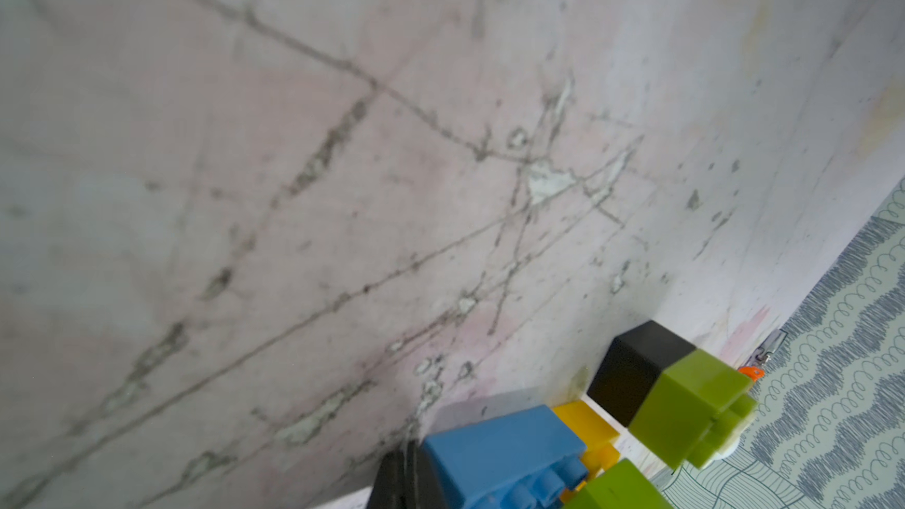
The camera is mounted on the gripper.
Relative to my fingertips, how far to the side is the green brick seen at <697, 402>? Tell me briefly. It comes to 102 mm right.
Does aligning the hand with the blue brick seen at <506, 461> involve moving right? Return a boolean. true
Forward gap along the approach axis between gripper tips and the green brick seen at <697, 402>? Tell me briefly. Still 27 mm.
